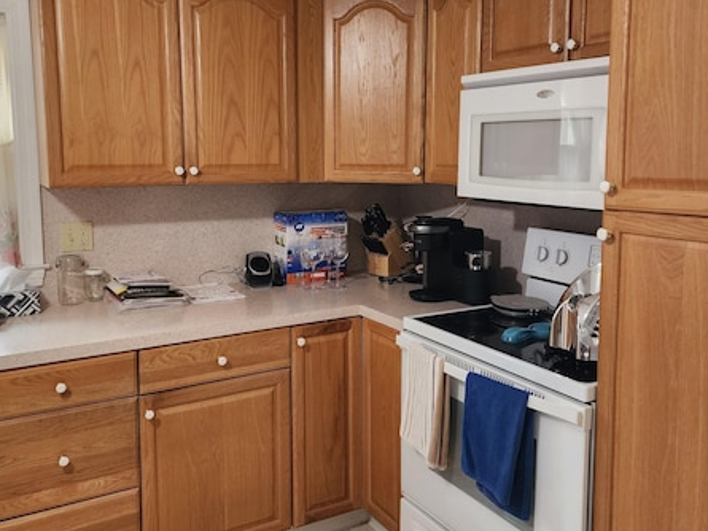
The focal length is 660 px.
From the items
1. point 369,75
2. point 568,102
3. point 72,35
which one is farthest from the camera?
point 369,75

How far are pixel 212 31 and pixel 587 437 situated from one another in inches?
70.2

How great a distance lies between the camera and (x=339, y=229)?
281cm

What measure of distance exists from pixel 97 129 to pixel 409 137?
3.67ft

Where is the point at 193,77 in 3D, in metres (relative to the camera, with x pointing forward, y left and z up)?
(2.31, 0.57, 0.67)

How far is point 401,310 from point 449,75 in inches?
33.9

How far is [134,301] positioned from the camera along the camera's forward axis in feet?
7.66

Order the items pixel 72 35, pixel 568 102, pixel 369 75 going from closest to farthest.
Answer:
pixel 568 102, pixel 72 35, pixel 369 75

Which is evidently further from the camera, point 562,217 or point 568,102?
point 562,217

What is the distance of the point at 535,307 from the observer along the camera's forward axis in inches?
82.6

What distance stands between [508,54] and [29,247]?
1.82 metres

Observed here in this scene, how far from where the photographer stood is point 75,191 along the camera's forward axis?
8.12 feet

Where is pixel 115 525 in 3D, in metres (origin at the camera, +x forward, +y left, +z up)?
(2.10, 0.74, -0.80)

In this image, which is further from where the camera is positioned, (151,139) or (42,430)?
(151,139)

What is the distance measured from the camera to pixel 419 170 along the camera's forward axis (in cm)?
251

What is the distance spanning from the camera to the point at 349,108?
8.43 feet

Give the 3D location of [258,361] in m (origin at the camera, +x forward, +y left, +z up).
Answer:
(2.27, 0.32, -0.32)

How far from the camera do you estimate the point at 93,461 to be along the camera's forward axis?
6.68 ft

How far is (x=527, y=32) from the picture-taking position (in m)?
2.04

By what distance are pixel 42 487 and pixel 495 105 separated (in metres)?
1.75

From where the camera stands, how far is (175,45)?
7.43 feet

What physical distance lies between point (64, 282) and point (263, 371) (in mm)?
819

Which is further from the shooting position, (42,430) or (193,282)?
(193,282)
